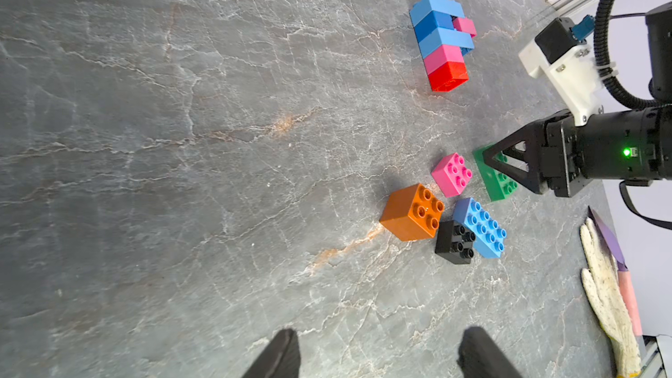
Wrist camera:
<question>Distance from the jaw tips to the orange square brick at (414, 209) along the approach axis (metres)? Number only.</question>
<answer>0.147</answer>
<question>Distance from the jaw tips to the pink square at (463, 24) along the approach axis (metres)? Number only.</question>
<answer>0.347</answer>
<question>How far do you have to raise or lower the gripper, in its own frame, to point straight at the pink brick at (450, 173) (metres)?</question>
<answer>down by 0.054</answer>
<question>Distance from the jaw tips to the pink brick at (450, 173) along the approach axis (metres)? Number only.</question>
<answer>0.216</answer>
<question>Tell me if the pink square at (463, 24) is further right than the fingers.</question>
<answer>Yes.</answer>
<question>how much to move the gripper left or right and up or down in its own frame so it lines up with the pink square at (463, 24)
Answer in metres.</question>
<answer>right by 0.108, then up by 0.073</answer>
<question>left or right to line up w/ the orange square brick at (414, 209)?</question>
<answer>right</answer>
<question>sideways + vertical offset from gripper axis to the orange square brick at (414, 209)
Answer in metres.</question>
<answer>right by 0.033, then down by 0.049</answer>
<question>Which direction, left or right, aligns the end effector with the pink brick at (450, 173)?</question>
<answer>right</answer>
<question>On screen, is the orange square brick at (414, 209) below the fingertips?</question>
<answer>No.</answer>
